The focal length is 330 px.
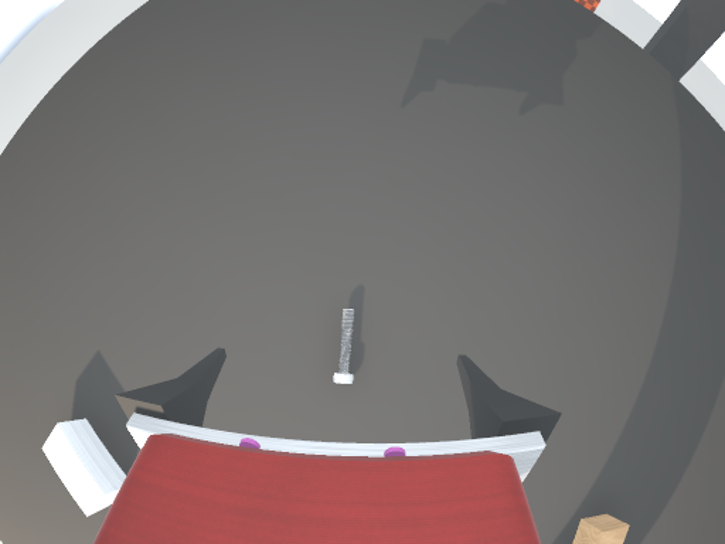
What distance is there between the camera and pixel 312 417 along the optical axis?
203mm

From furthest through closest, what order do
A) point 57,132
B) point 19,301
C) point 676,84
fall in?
point 676,84, point 57,132, point 19,301

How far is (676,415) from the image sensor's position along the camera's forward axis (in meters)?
0.20

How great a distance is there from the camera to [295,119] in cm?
26.1

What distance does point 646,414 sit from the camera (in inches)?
8.04

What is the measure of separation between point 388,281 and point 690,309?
0.33 metres

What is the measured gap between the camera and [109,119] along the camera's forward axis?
0.862 ft

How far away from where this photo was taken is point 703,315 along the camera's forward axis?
229mm

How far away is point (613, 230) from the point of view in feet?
0.81

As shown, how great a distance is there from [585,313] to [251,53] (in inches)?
15.87

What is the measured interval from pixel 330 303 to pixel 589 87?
0.40 meters

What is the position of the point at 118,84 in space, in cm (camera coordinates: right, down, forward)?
(-29.3, -22.5, 27.7)

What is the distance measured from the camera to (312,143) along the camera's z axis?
25.5 centimetres

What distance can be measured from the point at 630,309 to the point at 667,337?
6.5 centimetres

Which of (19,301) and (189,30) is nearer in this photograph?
(19,301)

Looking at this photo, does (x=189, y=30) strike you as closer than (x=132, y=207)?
No

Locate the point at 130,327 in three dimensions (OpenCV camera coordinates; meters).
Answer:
(-0.179, 0.043, 0.212)
